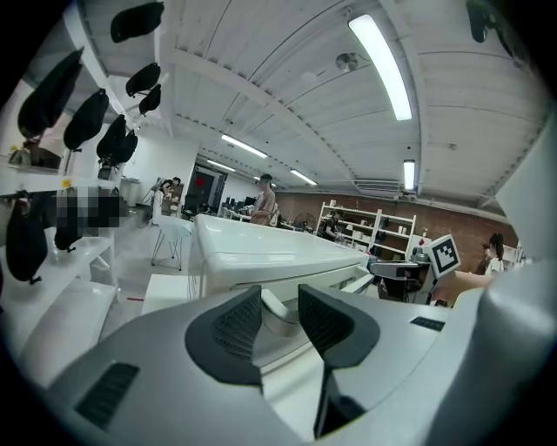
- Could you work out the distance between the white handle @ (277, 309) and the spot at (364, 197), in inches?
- The distance is about 179.6 inches.
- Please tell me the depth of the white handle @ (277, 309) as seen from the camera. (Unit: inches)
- Somewhere near 4.1 inches.
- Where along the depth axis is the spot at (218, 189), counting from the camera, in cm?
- Looks like 467.7 centimeters.
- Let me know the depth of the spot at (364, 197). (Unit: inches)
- Somewhere near 145.8 inches.
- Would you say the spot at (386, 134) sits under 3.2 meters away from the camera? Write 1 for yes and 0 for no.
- 1
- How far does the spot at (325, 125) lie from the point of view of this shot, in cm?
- I'd estimate 199.1 centimeters.
